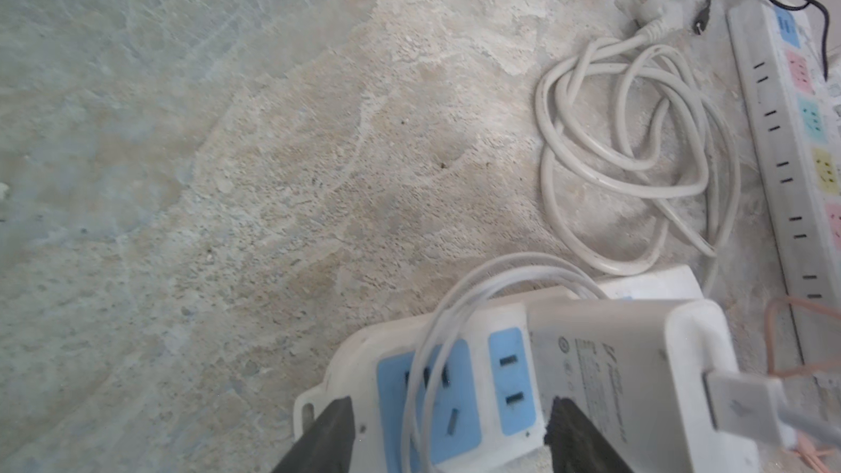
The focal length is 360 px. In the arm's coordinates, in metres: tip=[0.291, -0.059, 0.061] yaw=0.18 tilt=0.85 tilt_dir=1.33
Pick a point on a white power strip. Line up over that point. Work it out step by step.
White power strip: at (830, 269)
Where the gripper would land: (421, 402)
Gap right in the picture ~ 0.313 m
Gap up in the picture ~ 0.056 m
Picture right, in the arm's axes = (cos(yaw), sin(yaw)) = (cos(0.18), sin(0.18)) = (0.984, 0.179)
Picture up, in the arm's axes = (-sin(yaw), cos(yaw)) = (-0.179, 0.984)
Move = gap right * picture right + gap up * picture up = 0.313 * (0.984, 0.179) + 0.056 * (-0.179, 0.984) = (0.298, 0.111) m
New position = tip + move = (0.291, -0.059) + (0.298, 0.111) = (0.589, 0.052) m
Distance to move = sqrt(0.298**2 + 0.111**2) = 0.318 m
Lined up before the move (within 0.02 m)? 0.318 >= 0.02, so no
